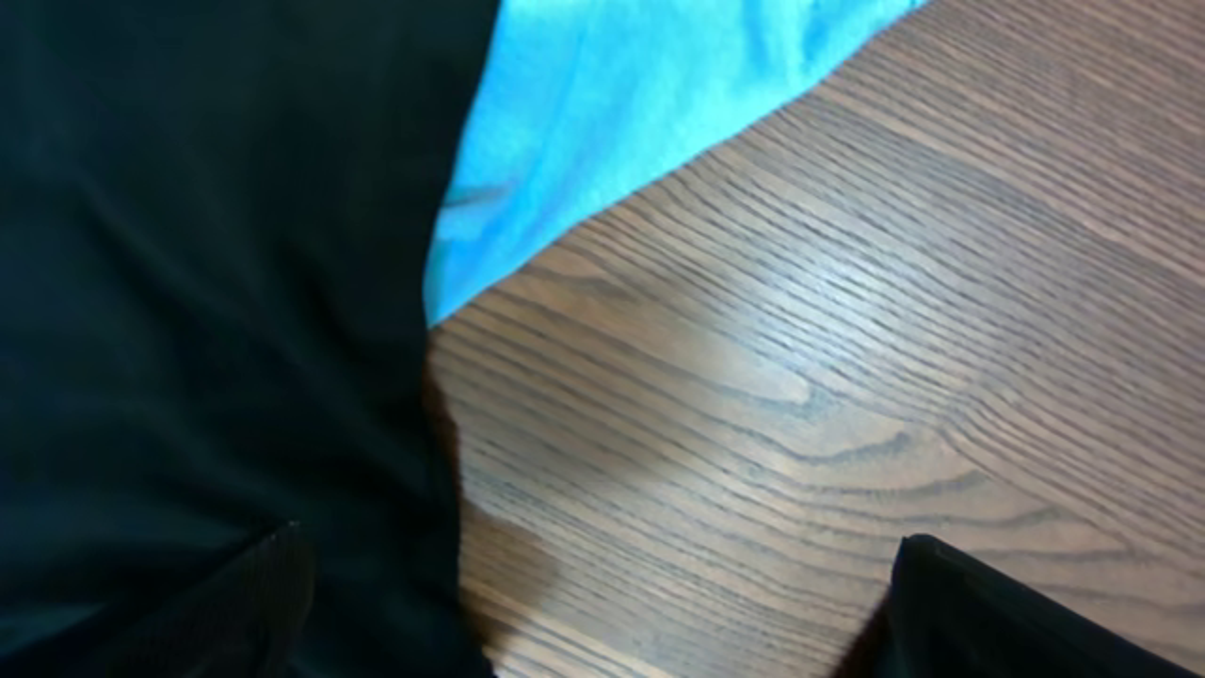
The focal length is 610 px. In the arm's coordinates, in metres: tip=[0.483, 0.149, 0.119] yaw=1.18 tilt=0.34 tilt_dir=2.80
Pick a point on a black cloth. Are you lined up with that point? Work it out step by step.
Black cloth: at (232, 129)
Spot straight below the gripper: (607, 395)
Gap right in the picture: about -0.120 m
Gap up in the picture: about 0.088 m
Picture right, in the arm's axes = (cos(yaw), sin(yaw)) = (cos(1.18), sin(1.18)) = (0.381, 0.925)
Picture up, in the arm's axes = (-sin(yaw), cos(yaw)) = (-0.925, 0.381)
Move = gap right * picture right + gap up * picture up = -0.120 * (0.381, 0.925) + 0.088 * (-0.925, 0.381) = (-0.127, -0.077) m
Goal = tip + move = (0.483, 0.149) + (-0.127, -0.077) = (0.356, 0.072) m
Distance to move = sqrt((-0.127)^2 + (-0.077)^2) = 0.149 m
Lined up (within 0.02 m)? 0.149 >= 0.02, so no
